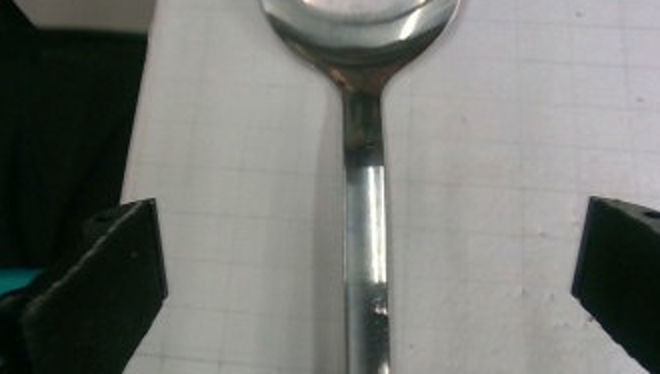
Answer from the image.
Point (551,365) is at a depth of 16.7 centimetres.
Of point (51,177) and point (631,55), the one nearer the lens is point (631,55).
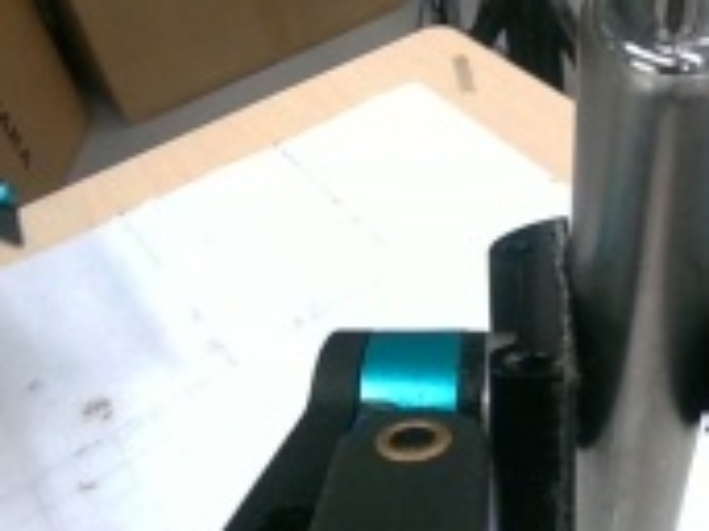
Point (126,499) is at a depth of 52.6 centimetres.
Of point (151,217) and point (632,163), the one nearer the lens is point (632,163).
